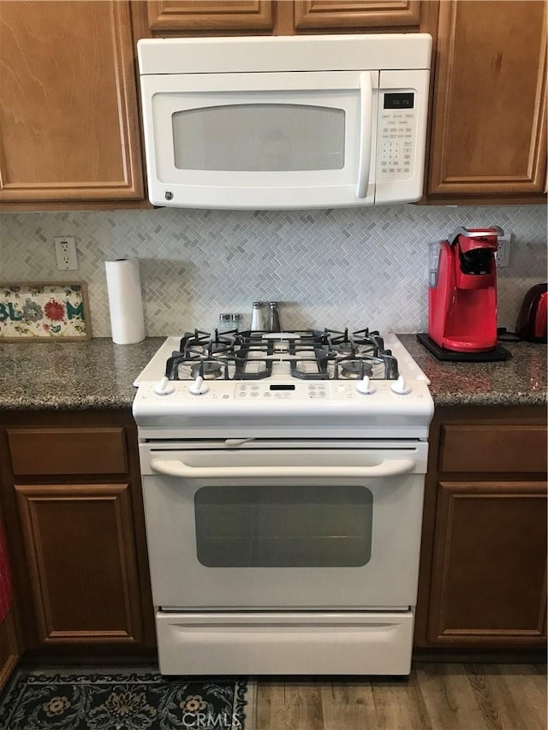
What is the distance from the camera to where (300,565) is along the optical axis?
1589mm

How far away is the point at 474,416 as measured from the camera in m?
1.51

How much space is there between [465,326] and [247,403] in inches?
30.3

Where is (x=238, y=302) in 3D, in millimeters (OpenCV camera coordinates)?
(-123, -217, 2021)

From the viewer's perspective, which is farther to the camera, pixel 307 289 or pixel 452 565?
pixel 307 289

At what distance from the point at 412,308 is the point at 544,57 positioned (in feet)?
2.66

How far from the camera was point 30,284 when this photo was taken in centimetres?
200

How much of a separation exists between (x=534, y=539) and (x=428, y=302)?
0.82 meters

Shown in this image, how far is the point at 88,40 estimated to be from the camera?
1.56 meters

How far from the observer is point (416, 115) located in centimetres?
154

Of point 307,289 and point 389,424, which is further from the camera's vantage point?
point 307,289

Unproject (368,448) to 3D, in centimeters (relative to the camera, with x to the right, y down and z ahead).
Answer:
(24, 21, 149)

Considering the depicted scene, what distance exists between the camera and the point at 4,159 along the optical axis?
1.65m

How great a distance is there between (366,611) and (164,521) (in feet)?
2.04

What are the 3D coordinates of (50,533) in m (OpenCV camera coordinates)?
(-0.62, 0.47, 1.62)

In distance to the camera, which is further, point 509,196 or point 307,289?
point 307,289

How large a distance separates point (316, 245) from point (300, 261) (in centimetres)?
7

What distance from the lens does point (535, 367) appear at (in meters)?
1.68

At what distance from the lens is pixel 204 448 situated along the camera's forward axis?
1.50 m

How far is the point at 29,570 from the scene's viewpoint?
1659 mm

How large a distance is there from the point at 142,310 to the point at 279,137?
0.77 meters
